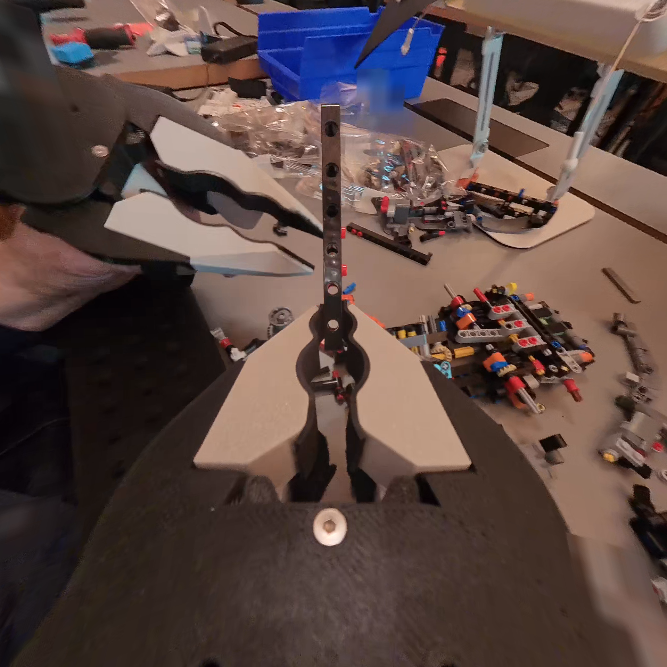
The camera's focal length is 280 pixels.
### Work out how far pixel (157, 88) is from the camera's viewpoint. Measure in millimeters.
503 mm or so.

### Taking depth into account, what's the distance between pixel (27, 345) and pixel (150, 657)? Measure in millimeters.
About 327 mm.

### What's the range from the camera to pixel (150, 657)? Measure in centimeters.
3.6 cm or so.

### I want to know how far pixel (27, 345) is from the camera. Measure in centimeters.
It's 24.8 cm away.

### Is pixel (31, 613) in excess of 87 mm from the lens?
Yes

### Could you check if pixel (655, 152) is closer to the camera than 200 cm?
Yes

